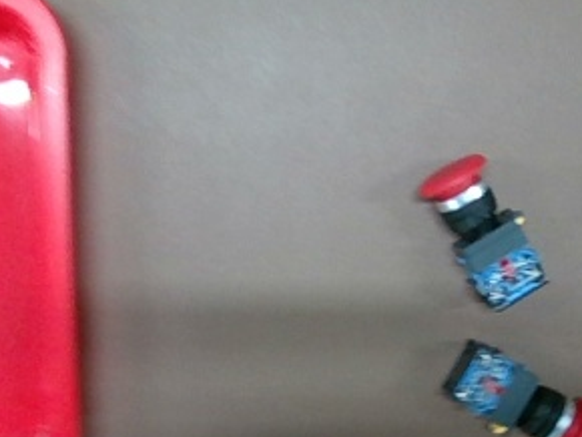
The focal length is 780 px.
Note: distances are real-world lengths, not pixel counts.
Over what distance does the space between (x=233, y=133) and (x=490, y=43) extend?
0.146 m

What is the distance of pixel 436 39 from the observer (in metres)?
0.425

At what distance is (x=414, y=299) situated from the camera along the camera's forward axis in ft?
1.413

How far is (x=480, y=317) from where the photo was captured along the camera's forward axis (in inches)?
16.98

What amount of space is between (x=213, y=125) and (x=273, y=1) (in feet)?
0.235

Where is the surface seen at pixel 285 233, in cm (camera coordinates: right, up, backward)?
(-0.2, -0.9, -42.8)

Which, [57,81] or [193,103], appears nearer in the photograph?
[57,81]

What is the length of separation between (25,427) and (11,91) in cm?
18.2

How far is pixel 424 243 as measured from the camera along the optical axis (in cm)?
43.0

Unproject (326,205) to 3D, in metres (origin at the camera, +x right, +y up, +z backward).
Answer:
(0.020, 0.006, -0.428)

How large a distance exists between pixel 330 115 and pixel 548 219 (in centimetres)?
13.4

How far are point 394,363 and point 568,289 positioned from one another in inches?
4.23

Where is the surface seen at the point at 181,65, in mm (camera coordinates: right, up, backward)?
(-57, 79, -424)

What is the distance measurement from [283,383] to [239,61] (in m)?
0.177

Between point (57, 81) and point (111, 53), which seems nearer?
point (57, 81)

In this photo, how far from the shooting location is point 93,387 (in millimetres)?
430

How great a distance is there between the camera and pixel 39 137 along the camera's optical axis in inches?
16.64

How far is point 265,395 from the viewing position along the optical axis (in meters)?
0.432

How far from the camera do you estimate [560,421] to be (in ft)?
1.335

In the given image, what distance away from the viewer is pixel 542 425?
40.8 centimetres
